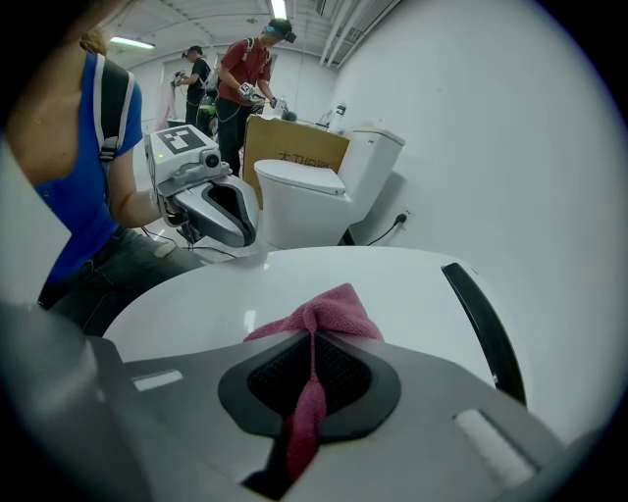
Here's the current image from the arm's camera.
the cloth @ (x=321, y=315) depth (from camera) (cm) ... 11
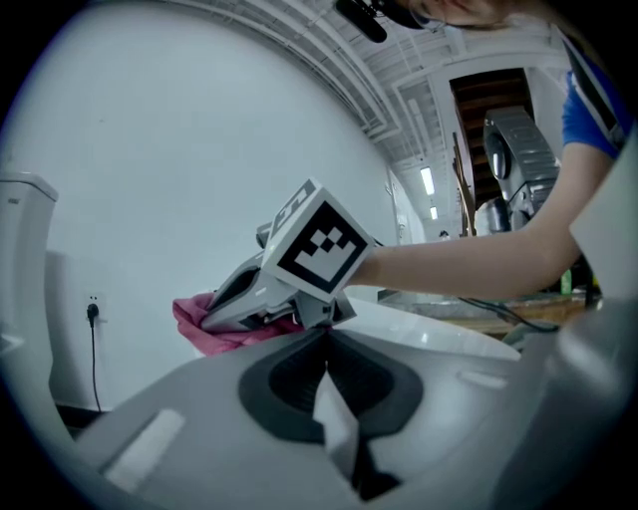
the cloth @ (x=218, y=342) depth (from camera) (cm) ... 12
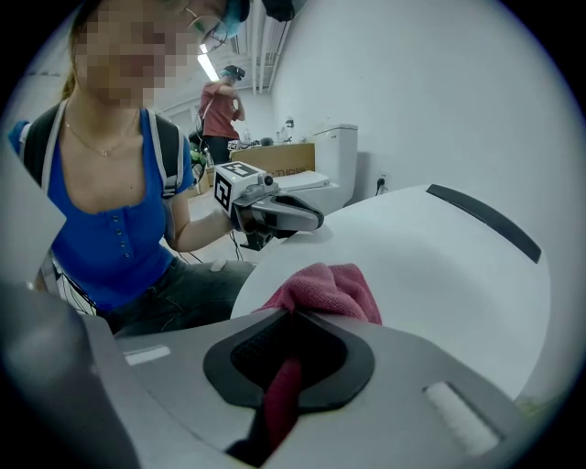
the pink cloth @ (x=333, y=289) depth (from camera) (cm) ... 10
